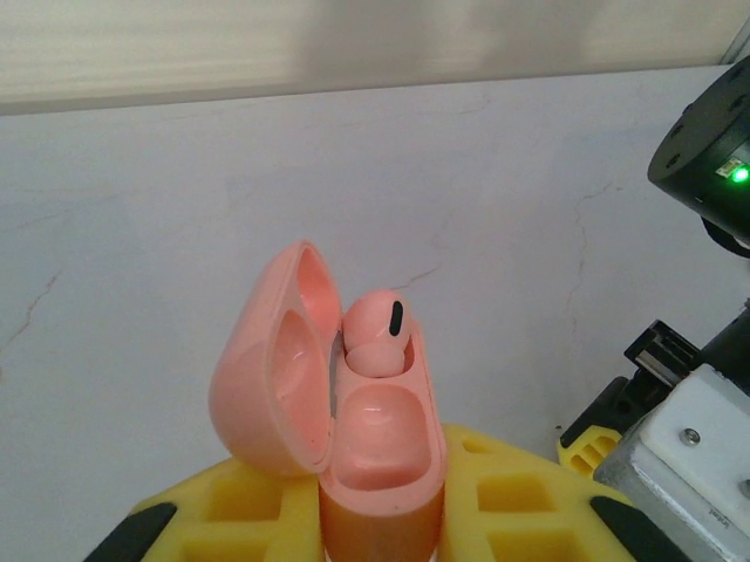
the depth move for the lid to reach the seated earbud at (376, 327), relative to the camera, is farther
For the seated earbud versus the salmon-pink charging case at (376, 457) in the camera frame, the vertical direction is up.
